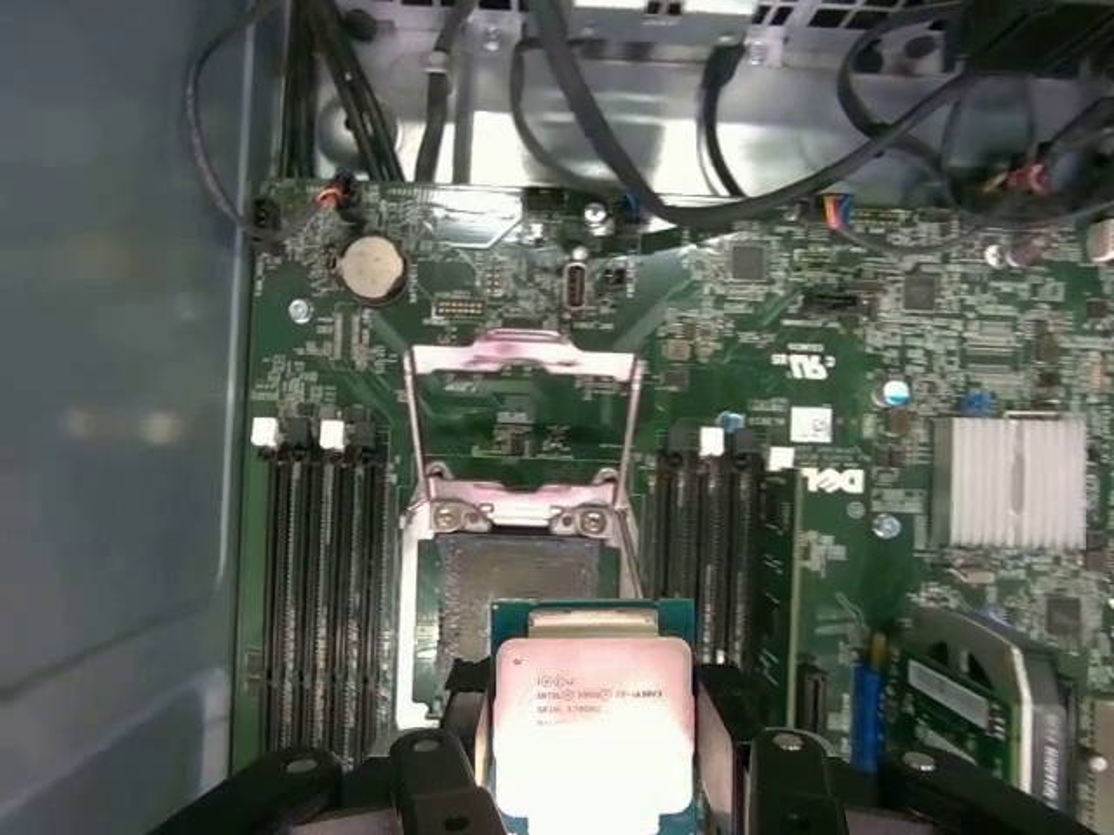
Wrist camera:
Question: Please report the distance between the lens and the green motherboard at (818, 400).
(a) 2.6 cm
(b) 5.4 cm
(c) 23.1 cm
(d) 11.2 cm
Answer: (c)

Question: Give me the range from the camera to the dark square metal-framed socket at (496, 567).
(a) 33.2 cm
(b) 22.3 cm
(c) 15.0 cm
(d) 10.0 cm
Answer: (b)

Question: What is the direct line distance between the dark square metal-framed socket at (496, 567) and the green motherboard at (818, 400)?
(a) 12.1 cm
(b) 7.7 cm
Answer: (a)

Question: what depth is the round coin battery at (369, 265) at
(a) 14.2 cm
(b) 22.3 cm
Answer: (b)

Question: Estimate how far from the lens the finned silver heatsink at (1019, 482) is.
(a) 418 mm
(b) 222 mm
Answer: (b)

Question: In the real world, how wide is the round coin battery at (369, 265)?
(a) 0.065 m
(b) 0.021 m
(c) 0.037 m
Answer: (b)

